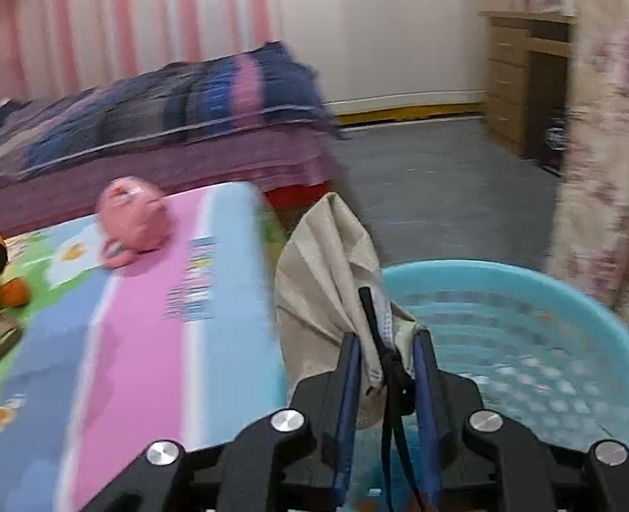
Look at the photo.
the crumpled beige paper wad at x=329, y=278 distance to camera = 0.13 m
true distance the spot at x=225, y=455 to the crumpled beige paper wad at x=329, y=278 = 0.07 m
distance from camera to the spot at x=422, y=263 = 0.34 m
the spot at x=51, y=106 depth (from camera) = 2.27 m
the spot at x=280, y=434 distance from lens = 0.08 m
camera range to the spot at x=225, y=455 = 0.07 m
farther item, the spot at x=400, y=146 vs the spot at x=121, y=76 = The spot at x=121, y=76
